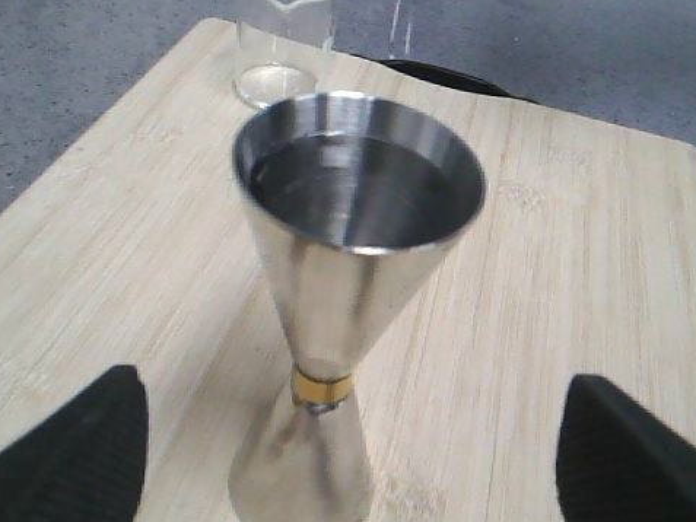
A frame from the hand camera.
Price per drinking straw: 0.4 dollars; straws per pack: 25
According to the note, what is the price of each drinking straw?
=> 0.4 dollars
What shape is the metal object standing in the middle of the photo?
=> It is shaped like an hourglass, with two cones joined at a narrow waist.
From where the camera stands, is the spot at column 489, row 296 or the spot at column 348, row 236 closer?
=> the spot at column 348, row 236
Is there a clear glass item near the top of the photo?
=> Yes, there is.
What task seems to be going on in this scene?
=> A gripper seems to be about to grasp a double-ended metal measuring cup, perhaps to pour a drink.
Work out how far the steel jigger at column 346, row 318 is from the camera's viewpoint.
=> 0.138 metres
